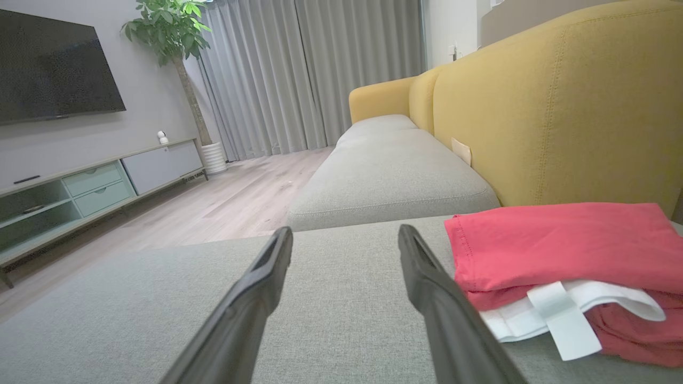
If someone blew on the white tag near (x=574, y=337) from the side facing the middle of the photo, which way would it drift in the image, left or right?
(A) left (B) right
(B)
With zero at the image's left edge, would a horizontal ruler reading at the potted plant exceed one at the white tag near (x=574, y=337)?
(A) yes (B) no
(B)
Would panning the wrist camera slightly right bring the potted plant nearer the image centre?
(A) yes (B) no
(B)
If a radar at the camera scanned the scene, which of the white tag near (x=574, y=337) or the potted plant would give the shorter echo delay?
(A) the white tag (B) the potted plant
(A)
